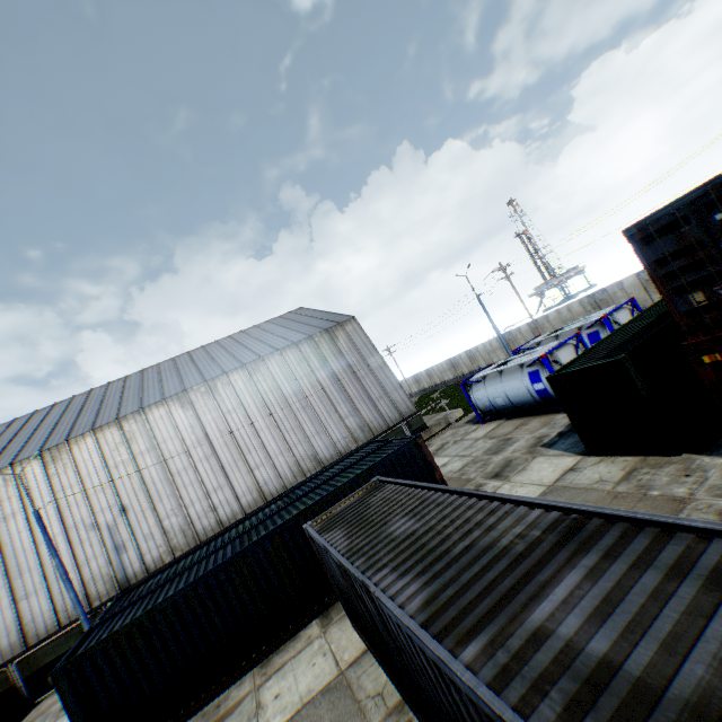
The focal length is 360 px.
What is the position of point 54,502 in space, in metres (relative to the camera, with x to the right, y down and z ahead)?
(-17.83, 8.24, 21.02)

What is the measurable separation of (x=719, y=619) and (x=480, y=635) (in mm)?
1888

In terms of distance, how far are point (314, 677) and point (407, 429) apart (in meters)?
17.3

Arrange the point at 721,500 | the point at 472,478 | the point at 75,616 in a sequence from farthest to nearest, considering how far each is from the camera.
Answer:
the point at 75,616, the point at 472,478, the point at 721,500

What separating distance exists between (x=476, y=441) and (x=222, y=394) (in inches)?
689

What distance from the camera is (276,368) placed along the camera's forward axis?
27672 millimetres

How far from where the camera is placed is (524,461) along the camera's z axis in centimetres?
1436

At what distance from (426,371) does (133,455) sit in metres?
42.4

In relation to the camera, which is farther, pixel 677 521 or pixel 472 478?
pixel 472 478

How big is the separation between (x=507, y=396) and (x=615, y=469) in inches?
373

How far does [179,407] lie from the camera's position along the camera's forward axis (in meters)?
24.9

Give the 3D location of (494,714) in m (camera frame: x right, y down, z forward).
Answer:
(1.02, 2.69, 2.74)

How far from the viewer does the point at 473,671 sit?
3229mm

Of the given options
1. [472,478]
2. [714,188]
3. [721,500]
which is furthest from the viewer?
[472,478]

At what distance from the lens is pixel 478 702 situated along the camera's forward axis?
296 cm

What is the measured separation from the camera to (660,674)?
2.48m

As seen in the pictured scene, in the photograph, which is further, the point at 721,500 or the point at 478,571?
the point at 721,500

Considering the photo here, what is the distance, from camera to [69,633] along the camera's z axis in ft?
61.9

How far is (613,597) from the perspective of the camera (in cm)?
322

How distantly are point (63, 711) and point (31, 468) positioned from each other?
43.4 ft

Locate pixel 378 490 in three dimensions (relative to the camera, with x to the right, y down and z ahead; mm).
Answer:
(487, 3600, 10062)

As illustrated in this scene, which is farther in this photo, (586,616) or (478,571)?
(478,571)

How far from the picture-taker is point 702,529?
3.31 meters
